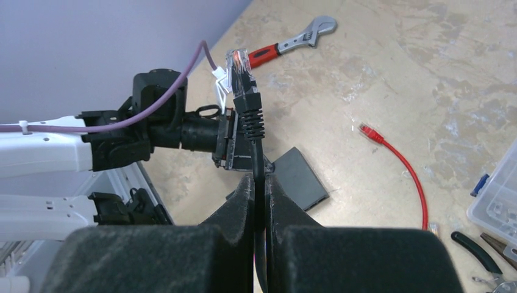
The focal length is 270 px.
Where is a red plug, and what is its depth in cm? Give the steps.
Location: (369, 131)
Edge pixels: (359, 126), (384, 141)
Size in the image = √((384 - 359)² + (141 - 126)²) = 29 px
Physical size ≈ 4.5 cm
Depth = focal length · physical size / size in the image = 270 · 4.5 / 29 = 41.9 cm
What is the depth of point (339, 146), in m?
0.444
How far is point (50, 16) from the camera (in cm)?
48.7
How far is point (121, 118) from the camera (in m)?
0.372
